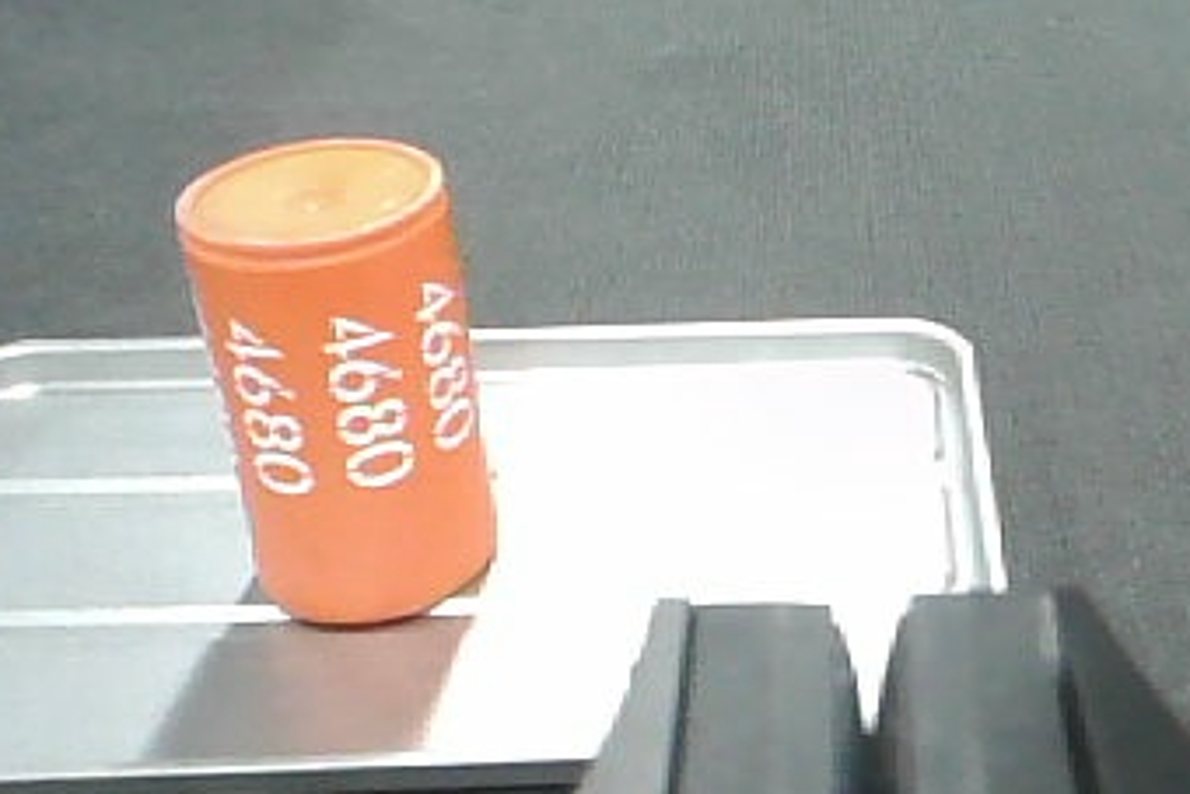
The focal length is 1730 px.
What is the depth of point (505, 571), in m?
0.339
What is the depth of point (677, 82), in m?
0.576
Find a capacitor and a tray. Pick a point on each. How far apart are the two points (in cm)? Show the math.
Capacitor: pixel (341, 379), depth ≈ 30.1 cm
Tray: pixel (747, 505), depth ≈ 35.9 cm
Offset in the image plane ≈ 7.4 cm
Depth offset = 35.9 - 30.1 = 5.8 cm
Straight-line distance = √(offset in the image plane² + depth offset²) = √(7.4² + 5.8²) = 9.4 cm
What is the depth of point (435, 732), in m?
0.301
